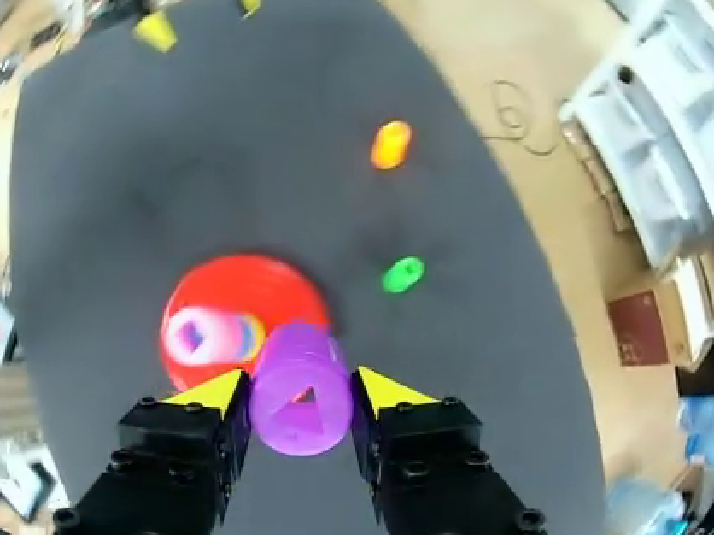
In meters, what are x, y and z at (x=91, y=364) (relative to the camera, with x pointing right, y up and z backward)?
(-0.309, -0.123, -0.333)

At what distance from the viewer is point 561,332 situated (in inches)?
15.56

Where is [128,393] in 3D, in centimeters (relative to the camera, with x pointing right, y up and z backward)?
(-25.3, -15.0, -33.4)

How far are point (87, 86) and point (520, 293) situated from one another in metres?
0.689

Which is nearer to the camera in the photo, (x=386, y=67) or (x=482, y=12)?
(x=386, y=67)

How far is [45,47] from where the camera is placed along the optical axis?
1.243 metres

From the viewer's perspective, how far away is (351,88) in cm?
43.5

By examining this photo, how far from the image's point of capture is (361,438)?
0.325 feet

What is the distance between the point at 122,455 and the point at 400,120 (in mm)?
448

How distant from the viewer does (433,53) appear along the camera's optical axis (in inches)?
54.77

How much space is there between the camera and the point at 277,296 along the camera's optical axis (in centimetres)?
34.8

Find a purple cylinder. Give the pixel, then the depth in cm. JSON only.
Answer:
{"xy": [299, 378], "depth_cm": 10.6}

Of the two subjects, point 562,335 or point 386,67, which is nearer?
point 562,335

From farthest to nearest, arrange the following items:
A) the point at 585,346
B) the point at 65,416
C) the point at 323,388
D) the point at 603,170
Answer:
the point at 603,170, the point at 585,346, the point at 65,416, the point at 323,388

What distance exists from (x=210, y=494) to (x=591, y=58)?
2424 mm

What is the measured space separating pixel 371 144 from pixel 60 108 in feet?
1.621

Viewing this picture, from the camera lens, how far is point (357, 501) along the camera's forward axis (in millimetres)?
338

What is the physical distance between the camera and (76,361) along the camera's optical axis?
331 mm
